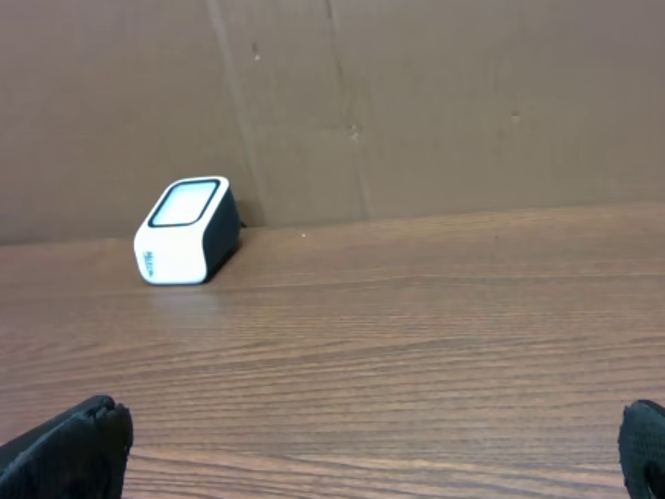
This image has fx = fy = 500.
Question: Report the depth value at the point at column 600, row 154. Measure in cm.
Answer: Depth: 53.8 cm.

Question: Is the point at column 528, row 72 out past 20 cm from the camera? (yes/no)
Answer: yes

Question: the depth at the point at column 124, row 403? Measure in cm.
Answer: Estimated at 41.9 cm.

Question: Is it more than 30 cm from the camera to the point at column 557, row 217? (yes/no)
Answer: yes

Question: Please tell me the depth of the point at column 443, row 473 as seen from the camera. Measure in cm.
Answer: 29.0 cm or so.

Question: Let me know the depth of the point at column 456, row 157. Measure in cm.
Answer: The depth is 58.8 cm.

